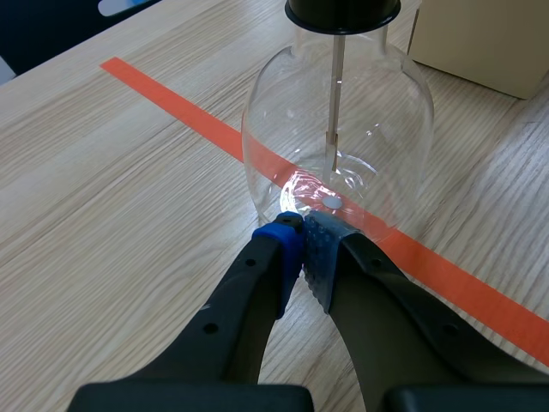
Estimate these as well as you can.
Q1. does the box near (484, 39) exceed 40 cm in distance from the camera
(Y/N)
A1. N

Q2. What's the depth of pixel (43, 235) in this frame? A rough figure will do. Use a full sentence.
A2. The camera is separated from pixel (43, 235) by 21 cm.

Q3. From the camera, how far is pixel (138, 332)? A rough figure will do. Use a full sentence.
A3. Seen from the camera, pixel (138, 332) lies at a depth of 17 cm.

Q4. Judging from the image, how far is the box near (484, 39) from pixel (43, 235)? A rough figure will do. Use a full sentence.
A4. The box near (484, 39) and pixel (43, 235) sit about 31 cm from each other.

